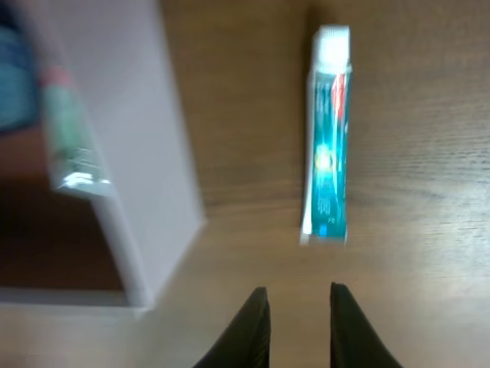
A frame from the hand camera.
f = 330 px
Which half of the frame is the worse place to drop a tool that must not touch the white cap located at <333, 35>, left or right?

right

Treating the image as a 2D array with row 0 at the bottom, is the white cap located at <333, 35> in a lower-numbered row than the teal packet located at <325, 205>?

no

With image rows numbered from the top starting at zero, is the row number of the white cap located at <333, 35> smaller than that of the teal packet located at <325, 205>?

yes

